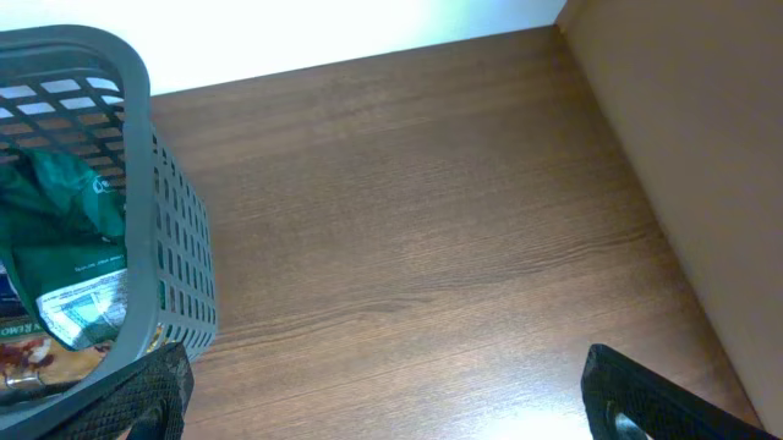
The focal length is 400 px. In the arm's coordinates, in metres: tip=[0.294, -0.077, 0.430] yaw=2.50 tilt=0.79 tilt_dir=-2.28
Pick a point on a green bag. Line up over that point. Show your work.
Green bag: pixel (61, 205)
Going straight down, the gripper lands at: (365, 366)
Offset right in the picture ≈ -0.244 m
Offset up in the picture ≈ 0.115 m
Picture right, in the arm's axes = (cos(yaw), sin(yaw)) = (cos(2.50), sin(2.50)) = (-0.801, 0.598)
Picture up, in the arm's axes = (-sin(yaw), cos(yaw)) = (-0.598, -0.801)
Move = offset right × picture right + offset up × picture up = -0.244 × (-0.801, 0.598) + 0.115 × (-0.598, -0.801) = (0.127, -0.238) m
Target = tip + move = (0.294, -0.077) + (0.127, -0.238) = (0.421, -0.315) m
Distance to move = √(0.127² + (-0.238)²) = 0.270 m
Lined up to begin with (within 0.02 m)? 0.270 ≥ 0.02, so no
